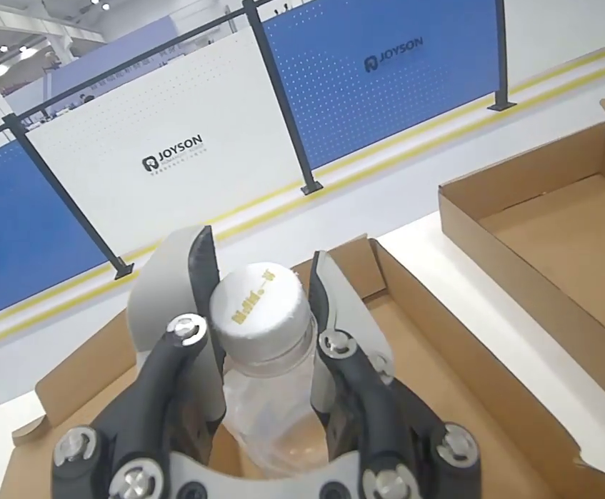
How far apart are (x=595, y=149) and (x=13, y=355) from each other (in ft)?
9.258

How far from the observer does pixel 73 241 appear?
216.8 centimetres

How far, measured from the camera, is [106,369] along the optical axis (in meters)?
0.304

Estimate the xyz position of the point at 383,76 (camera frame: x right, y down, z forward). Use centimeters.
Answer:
(51.1, -109.5, 223.0)

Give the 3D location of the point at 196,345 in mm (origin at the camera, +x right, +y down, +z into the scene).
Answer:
(-29, 27, 92)

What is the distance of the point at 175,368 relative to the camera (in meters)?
0.085

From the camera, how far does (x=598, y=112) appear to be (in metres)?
2.044

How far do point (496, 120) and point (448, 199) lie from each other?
7.839ft

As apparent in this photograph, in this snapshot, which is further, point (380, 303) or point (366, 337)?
point (380, 303)

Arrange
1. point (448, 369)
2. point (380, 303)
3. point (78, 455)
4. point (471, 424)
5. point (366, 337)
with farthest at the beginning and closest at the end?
point (380, 303)
point (448, 369)
point (471, 424)
point (366, 337)
point (78, 455)

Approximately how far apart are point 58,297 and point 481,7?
3442 millimetres

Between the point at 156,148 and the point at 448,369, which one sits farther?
the point at 156,148

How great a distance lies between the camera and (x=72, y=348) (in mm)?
1837

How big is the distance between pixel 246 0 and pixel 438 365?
2.130 m

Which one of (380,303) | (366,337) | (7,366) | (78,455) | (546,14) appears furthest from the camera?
(546,14)

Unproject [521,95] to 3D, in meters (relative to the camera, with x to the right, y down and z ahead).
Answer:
(1.539, -1.086, 2.521)

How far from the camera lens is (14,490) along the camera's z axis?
30.7cm

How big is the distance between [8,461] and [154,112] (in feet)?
6.508

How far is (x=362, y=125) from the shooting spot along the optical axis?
2.369m

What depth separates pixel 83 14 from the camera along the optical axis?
3.501 meters

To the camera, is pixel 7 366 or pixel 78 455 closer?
pixel 78 455

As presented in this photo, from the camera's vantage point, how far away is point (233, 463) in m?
0.274

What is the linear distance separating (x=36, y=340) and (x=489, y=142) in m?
3.136
